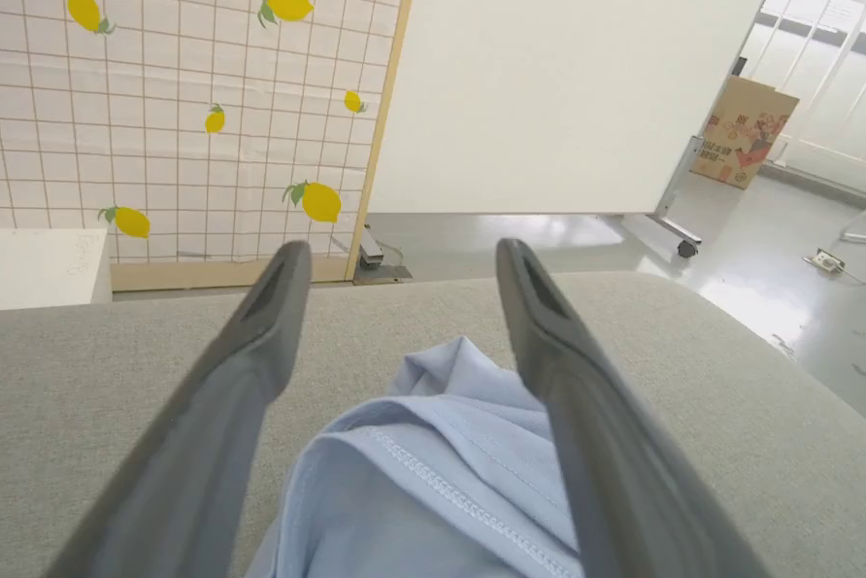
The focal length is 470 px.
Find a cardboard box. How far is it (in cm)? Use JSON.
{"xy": [754, 109], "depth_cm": 234.3}
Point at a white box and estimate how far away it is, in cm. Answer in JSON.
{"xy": [3, 269], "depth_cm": 69.2}
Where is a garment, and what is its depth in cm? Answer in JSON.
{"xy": [426, 494], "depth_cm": 18.0}
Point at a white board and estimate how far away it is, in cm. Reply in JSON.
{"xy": [582, 9], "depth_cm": 114.0}
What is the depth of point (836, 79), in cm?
269.1
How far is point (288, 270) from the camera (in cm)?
9.6
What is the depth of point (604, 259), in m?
1.495
